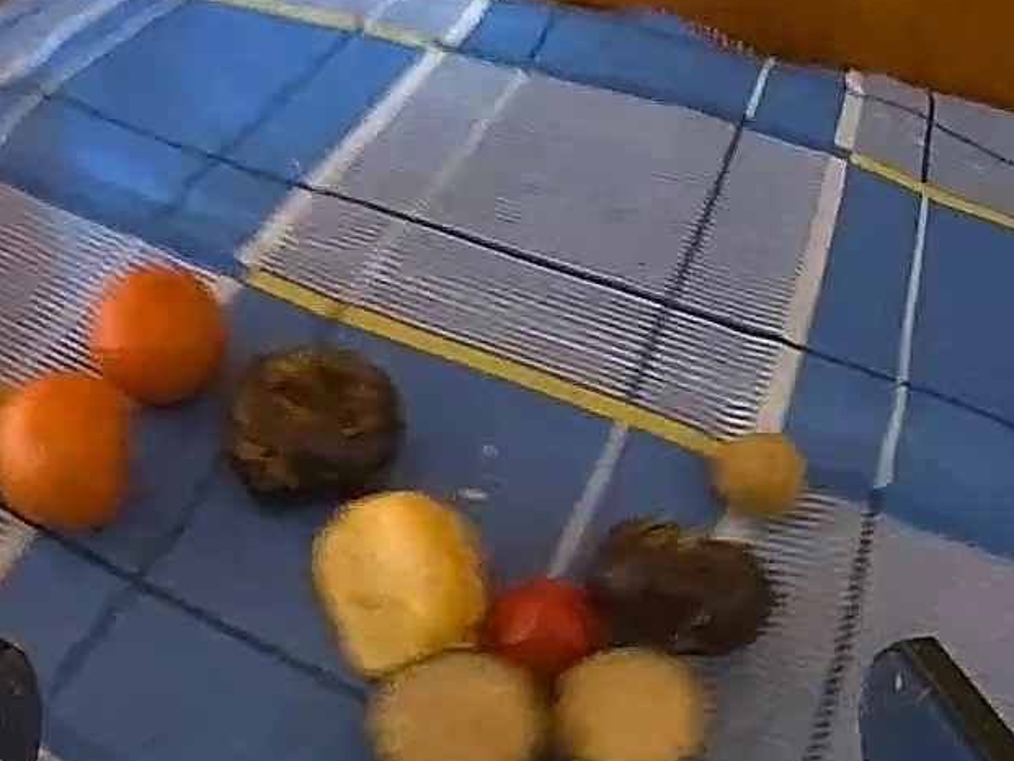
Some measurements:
If you stuck a marker halfway between the tangerine @ (x=155, y=329) and the dark brown fruit @ (x=309, y=425), which side of the marker would the tangerine @ (x=155, y=329) be on, left or right? left
Which side of the frame, right or left, would you cut away to lose the dark brown fruit @ (x=309, y=425) while keeping the tangerine @ (x=155, y=329)? right
